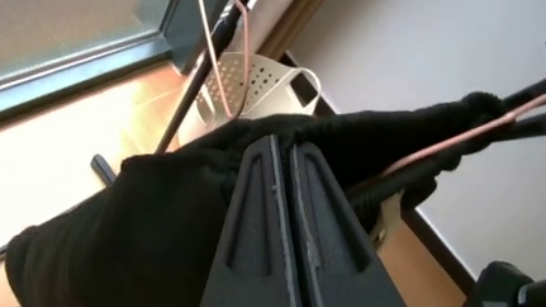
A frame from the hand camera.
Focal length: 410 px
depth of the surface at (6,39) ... 1.19 m
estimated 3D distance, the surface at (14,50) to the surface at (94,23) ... 0.28 m
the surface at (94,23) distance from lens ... 1.42 m
